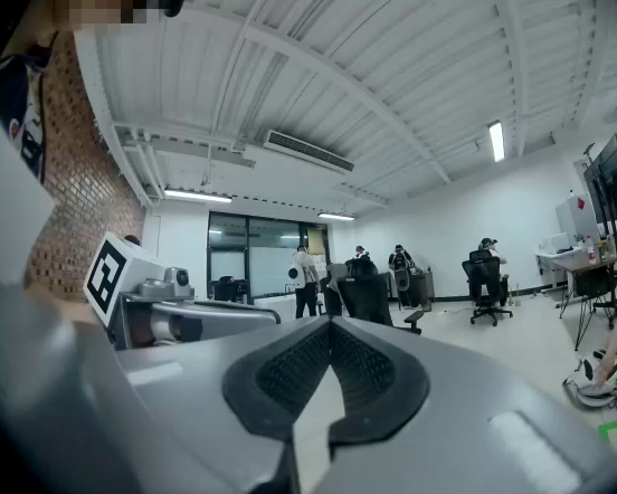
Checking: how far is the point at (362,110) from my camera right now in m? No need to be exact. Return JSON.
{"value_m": 1.6}
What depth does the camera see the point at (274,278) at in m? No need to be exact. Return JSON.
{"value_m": 4.3}
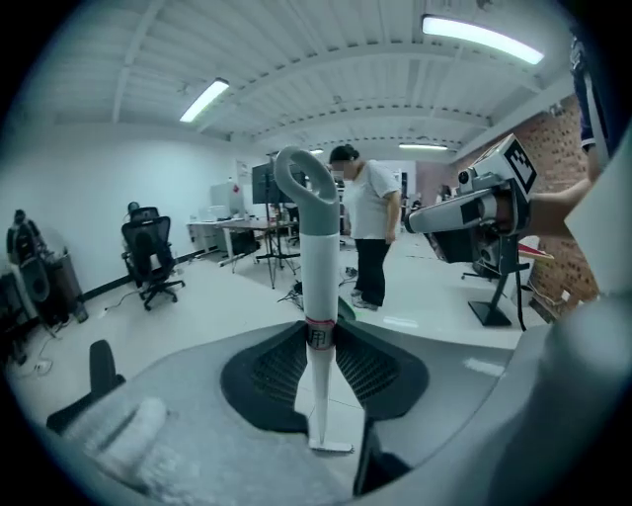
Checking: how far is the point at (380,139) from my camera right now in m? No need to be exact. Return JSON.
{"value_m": 3.5}
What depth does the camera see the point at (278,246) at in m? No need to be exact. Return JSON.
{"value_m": 2.4}
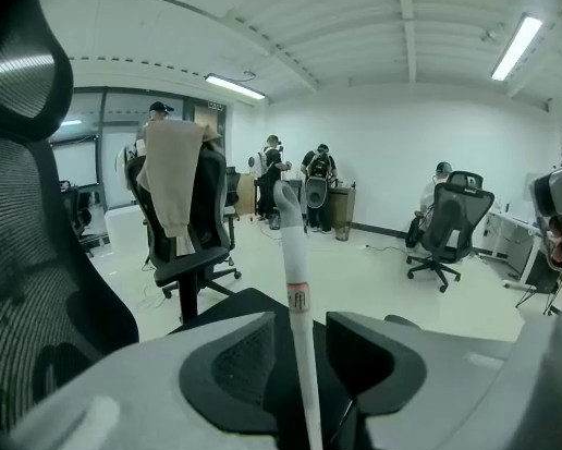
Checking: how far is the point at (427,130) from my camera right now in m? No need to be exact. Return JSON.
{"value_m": 1.8}
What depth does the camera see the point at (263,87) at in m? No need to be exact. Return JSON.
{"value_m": 3.0}
